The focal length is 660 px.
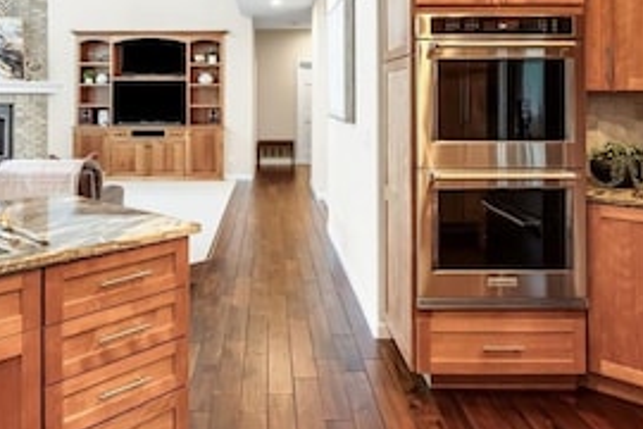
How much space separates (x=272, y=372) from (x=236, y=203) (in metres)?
4.85

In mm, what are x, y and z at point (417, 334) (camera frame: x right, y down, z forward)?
(403, 493, 3035)

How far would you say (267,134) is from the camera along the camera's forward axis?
39.7 feet

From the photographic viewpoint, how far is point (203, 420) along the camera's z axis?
2.80 meters

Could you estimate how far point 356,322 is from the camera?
395cm

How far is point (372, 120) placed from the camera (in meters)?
3.73

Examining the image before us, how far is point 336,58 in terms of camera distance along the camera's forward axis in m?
5.27

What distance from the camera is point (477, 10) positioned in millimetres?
2765

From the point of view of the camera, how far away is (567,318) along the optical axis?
3.05 metres

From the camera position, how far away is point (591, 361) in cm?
309

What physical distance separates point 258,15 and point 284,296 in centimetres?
648

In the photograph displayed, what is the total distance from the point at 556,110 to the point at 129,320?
193 cm

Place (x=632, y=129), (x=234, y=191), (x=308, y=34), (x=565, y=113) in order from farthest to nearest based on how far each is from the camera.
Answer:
(x=308, y=34) > (x=234, y=191) > (x=632, y=129) > (x=565, y=113)

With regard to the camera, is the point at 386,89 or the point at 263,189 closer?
the point at 386,89

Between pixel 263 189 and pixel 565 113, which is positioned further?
pixel 263 189

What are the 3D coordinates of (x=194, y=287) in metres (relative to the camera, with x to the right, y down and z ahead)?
(-0.88, 0.46, 4.56)

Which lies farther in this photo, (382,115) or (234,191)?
(234,191)

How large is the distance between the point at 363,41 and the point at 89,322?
9.02ft

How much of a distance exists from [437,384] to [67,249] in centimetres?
188

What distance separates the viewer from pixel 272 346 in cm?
357

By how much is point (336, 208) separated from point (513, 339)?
9.47 ft

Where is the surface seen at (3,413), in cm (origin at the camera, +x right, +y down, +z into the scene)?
(-83, 50, 178)

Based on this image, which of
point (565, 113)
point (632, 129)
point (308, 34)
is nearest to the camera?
point (565, 113)
